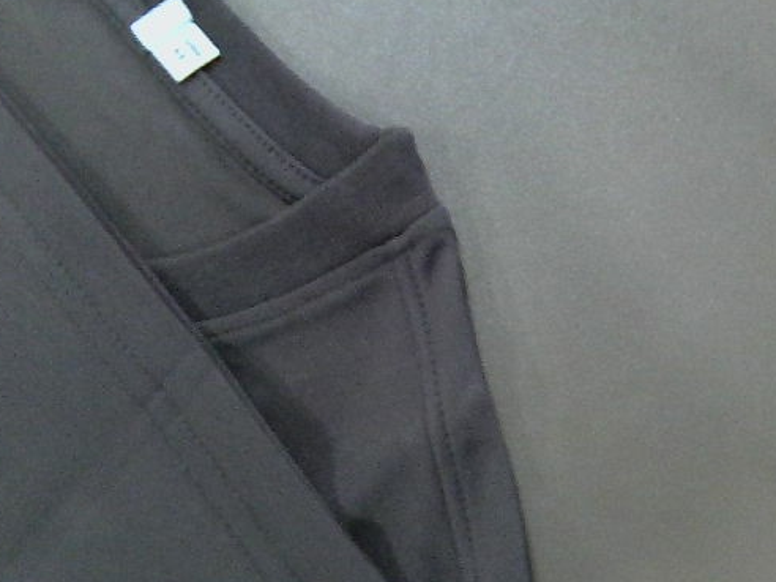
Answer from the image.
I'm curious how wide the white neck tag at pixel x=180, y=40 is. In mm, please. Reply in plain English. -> A grasp on the white neck tag at pixel x=180, y=40 requires a jaw opening of about 13 mm.
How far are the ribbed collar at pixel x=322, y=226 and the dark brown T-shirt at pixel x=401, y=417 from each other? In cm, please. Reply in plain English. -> The estimated distance from the dark brown T-shirt at pixel x=401, y=417 to the ribbed collar at pixel x=322, y=226 is 4.6 cm.
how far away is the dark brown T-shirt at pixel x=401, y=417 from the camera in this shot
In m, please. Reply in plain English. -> From the lens, the dark brown T-shirt at pixel x=401, y=417 is about 0.160 m away.
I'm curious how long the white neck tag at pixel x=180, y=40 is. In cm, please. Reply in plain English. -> The length of the white neck tag at pixel x=180, y=40 is about 1.9 cm.
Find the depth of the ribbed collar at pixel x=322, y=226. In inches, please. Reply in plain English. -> The distance from the camera to the ribbed collar at pixel x=322, y=226 is 6.4 in.
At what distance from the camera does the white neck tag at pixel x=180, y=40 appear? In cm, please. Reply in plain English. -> Seen from the camera, the white neck tag at pixel x=180, y=40 lies at a depth of 17.0 cm.
